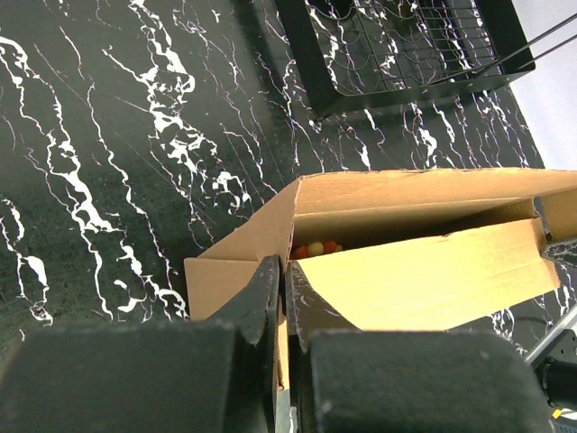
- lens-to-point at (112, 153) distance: 32.8 cm.
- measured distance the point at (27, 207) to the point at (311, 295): 30.2 cm.
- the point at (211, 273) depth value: 23.4 cm.
